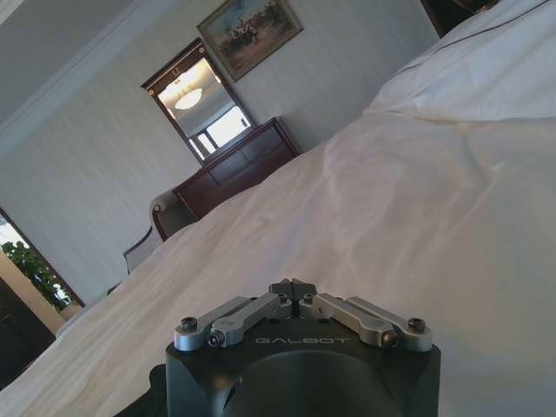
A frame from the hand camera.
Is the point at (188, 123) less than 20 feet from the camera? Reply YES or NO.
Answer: YES
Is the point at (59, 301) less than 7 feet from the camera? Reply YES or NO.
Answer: NO
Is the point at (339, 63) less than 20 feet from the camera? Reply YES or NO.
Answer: YES
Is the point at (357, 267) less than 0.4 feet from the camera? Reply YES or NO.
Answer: NO
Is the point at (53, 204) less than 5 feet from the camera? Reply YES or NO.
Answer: NO
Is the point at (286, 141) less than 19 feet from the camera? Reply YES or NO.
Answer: YES
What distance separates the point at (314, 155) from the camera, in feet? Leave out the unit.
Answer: 3.6
